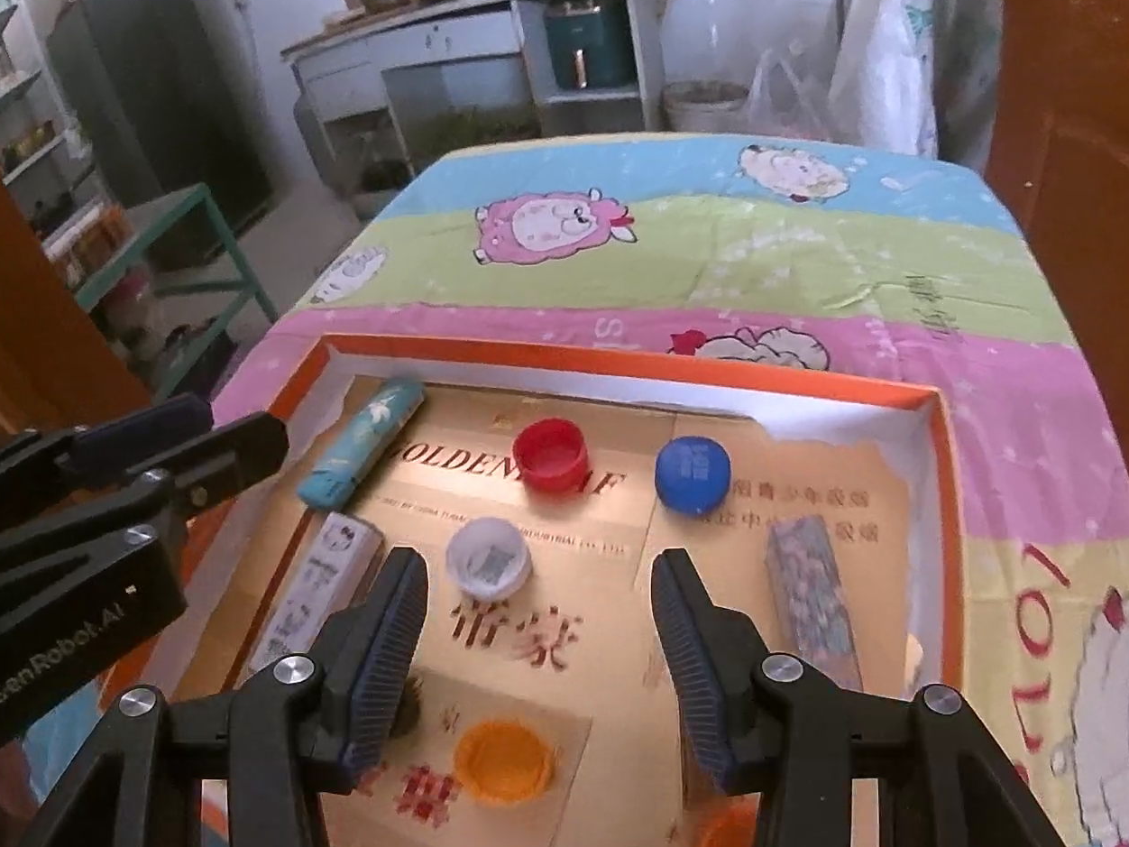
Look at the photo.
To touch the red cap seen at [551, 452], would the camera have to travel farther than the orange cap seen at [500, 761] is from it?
Yes
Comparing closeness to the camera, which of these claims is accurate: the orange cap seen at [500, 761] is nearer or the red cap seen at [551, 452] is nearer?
The orange cap is nearer
